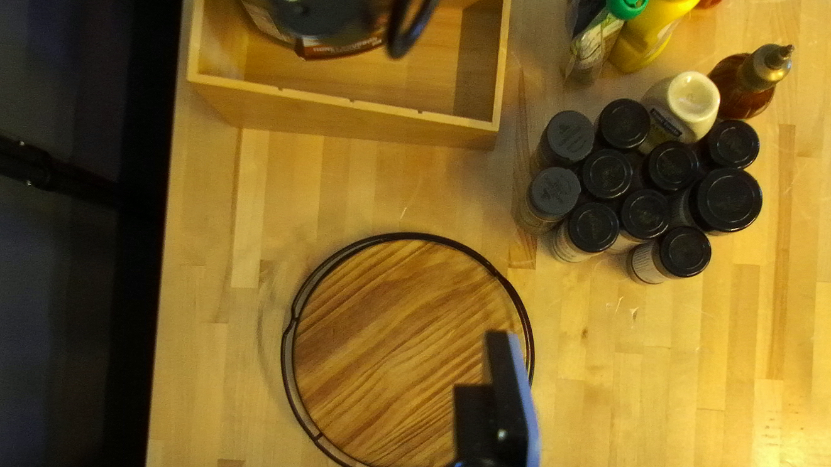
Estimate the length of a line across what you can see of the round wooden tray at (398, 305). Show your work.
Physical size ≈ 24.4 cm
Opposite edges: (313, 439), (483, 258)
Size in the image = √((483 − 313)² + (439 − 258)²) = 248 px
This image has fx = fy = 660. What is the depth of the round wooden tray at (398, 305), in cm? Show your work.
Depth = focal length × physical size / size in the image = 660 × 24.4 / 248 = 64.9 cm
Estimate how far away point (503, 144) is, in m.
0.676
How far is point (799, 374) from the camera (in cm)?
66.5
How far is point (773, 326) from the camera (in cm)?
66.6
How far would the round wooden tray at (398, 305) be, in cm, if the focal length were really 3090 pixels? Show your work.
Depth = focal length × physical size / size in the image = 3090 × 24.4 / 248 = 304.0 cm
